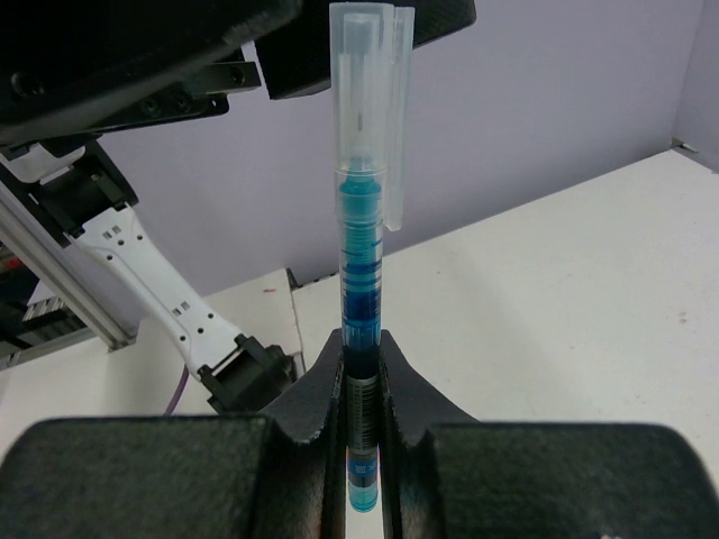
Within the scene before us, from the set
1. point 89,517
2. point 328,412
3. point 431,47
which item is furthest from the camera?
point 431,47

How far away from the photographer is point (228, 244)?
2.315 ft

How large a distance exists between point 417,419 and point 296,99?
1.945ft

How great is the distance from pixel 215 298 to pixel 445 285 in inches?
15.28

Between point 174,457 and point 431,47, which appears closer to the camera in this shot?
point 174,457

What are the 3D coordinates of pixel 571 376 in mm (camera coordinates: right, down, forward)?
(234, 116, 506)

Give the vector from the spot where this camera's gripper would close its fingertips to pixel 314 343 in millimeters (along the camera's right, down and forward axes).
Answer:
(-77, 79, 492)

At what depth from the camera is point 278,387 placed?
0.463 m

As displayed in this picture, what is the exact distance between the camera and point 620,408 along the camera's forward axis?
1.529ft

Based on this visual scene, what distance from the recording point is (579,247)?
647 millimetres

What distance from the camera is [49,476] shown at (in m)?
0.032

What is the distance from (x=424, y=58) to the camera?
0.606 m

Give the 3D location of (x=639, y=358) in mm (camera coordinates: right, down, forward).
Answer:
(311, 94, 501)

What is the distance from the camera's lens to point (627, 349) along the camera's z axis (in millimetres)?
513

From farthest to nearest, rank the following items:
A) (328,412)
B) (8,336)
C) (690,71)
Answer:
(8,336), (690,71), (328,412)

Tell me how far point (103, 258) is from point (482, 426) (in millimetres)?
475

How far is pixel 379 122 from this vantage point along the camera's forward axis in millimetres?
85

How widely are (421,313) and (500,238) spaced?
0.191m

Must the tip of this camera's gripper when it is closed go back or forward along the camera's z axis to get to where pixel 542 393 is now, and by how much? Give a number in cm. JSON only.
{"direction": "forward", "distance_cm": 35.1}

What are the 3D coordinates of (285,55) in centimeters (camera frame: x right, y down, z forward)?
(-2.6, -7.0, 13.9)

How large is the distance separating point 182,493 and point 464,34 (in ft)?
2.239

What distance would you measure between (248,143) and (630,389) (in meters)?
0.567

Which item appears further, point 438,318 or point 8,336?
point 8,336

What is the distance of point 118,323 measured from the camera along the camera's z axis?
731mm

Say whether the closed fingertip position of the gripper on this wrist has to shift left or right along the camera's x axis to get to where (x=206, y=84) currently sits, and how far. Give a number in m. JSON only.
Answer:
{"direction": "left", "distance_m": 0.052}

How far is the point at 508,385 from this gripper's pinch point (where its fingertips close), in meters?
0.419
